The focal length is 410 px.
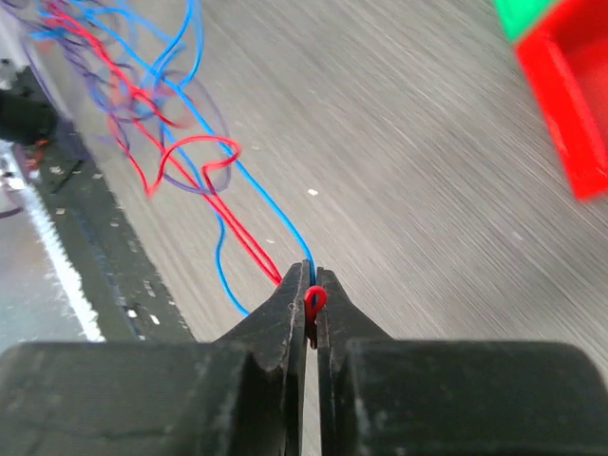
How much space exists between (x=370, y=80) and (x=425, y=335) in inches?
8.83

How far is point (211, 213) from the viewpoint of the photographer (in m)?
0.428

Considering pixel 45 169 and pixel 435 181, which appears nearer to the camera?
pixel 435 181

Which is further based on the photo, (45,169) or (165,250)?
(45,169)

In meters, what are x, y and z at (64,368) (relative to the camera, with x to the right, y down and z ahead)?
(-0.019, 0.011, 0.034)

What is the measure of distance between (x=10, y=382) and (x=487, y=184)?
1.072ft

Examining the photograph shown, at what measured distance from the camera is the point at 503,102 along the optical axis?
31.2cm

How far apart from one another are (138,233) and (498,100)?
0.389m

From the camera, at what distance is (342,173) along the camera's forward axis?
1.205 feet

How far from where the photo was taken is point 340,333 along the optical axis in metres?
0.086

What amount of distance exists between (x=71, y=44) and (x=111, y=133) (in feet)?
0.537

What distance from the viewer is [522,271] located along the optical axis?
0.965ft

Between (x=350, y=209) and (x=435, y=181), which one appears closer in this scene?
(x=435, y=181)

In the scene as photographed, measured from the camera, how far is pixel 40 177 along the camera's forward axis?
1.830ft

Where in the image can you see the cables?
(200,180)

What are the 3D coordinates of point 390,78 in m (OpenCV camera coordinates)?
(0.076, -0.131, 0.356)

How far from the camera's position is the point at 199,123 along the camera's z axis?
44.9cm

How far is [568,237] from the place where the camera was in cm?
28.3
